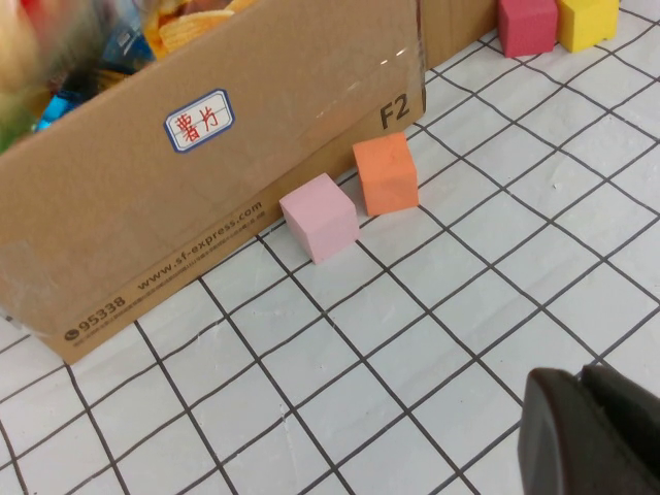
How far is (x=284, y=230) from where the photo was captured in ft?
1.40

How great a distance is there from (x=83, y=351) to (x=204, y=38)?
0.20 meters

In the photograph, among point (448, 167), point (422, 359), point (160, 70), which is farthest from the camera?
point (448, 167)

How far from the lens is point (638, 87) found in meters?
0.44

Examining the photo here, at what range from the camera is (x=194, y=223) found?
1.238 ft

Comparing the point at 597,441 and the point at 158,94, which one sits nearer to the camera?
the point at 597,441

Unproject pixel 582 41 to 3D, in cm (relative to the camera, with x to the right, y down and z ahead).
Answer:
(19.1, -15.9, 46.7)

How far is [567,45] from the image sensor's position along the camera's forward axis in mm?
473

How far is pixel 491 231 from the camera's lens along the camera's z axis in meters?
0.39

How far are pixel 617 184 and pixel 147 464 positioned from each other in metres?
0.33

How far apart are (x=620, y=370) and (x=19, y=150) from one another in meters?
0.31

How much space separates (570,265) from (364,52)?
178 mm

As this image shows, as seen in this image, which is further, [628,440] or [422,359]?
[422,359]

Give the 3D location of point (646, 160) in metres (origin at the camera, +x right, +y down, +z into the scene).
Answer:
(0.205, -0.061, 0.401)

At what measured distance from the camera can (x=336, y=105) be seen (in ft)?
1.29

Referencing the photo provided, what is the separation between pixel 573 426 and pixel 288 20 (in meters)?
0.29

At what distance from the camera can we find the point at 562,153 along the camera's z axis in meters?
0.42

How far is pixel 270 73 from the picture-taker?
0.35 meters

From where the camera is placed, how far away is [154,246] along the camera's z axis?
36.9 centimetres

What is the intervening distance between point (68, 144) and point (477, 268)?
237 mm

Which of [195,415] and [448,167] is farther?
[448,167]

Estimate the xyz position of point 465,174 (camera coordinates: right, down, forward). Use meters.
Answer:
(0.095, -0.055, 0.423)

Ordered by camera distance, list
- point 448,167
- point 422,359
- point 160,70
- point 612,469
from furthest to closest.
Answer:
point 448,167
point 422,359
point 160,70
point 612,469
